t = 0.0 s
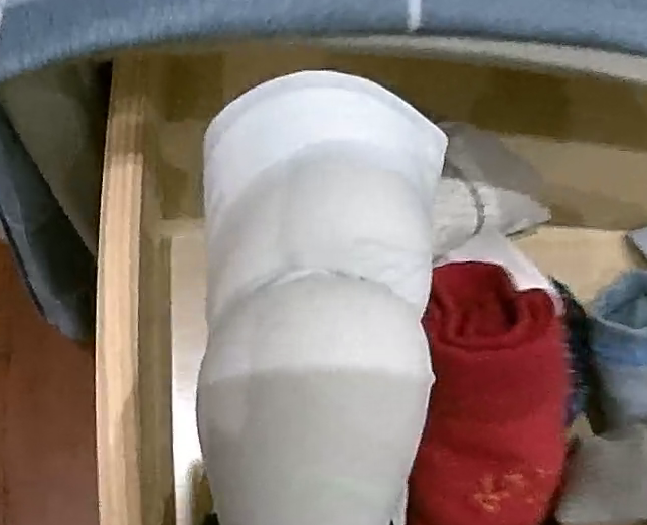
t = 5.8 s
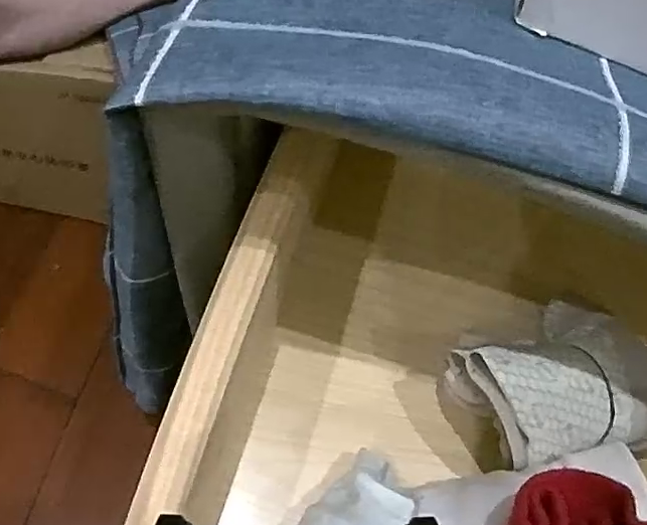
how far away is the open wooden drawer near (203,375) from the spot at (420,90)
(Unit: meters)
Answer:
approx. 0.107 m
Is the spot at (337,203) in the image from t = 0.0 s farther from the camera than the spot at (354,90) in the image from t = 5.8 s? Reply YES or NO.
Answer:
NO
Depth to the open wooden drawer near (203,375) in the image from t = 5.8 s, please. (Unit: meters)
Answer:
approx. 0.189 m
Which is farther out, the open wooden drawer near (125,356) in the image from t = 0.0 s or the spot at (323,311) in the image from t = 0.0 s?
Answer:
the open wooden drawer near (125,356) in the image from t = 0.0 s
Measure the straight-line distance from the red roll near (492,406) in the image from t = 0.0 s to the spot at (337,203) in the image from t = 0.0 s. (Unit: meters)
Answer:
approx. 0.100 m
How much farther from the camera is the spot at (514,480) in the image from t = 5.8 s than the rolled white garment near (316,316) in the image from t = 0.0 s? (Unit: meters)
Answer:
0.103 m
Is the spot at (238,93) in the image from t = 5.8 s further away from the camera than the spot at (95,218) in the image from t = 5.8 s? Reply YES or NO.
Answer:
NO
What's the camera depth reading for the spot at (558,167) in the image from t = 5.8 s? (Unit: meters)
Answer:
approx. 0.153 m
